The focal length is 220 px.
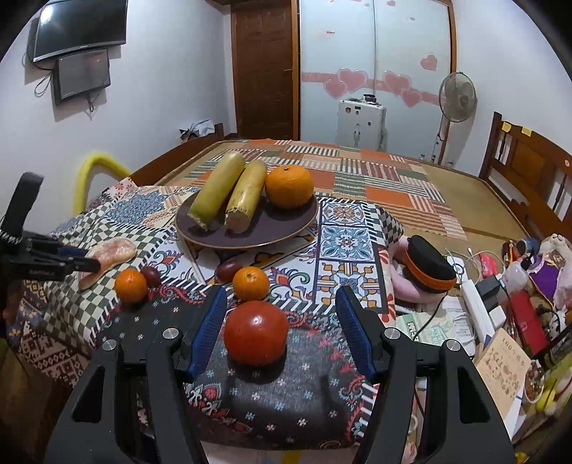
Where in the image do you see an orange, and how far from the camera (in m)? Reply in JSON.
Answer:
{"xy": [289, 186], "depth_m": 0.271}

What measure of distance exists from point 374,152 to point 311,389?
1325 mm

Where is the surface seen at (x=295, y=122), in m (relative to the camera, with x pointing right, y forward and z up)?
(0.156, 1.932, 1.104)

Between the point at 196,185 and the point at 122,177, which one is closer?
the point at 196,185

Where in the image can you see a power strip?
(479, 307)

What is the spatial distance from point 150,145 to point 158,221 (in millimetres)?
1574

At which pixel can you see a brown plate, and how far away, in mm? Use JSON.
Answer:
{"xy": [271, 228], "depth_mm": 274}

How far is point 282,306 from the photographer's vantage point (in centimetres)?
19.7

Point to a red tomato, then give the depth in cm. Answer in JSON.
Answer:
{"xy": [255, 332], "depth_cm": 13.0}

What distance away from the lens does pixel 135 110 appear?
1172mm

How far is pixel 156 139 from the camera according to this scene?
1.491m

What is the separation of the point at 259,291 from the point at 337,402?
0.114 metres

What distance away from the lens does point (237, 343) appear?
5.08 inches

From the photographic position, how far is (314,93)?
1739mm

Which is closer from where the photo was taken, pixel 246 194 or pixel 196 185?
pixel 246 194

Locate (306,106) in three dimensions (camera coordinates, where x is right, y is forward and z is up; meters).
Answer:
(0.260, 1.836, 1.247)

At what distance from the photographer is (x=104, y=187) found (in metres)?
1.096

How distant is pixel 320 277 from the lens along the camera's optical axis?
223mm

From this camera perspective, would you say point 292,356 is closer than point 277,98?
Yes

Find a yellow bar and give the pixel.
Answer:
(92, 168)

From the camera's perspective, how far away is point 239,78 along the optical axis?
7.414 ft

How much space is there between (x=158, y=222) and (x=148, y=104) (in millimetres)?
1626

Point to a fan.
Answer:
[458, 98]
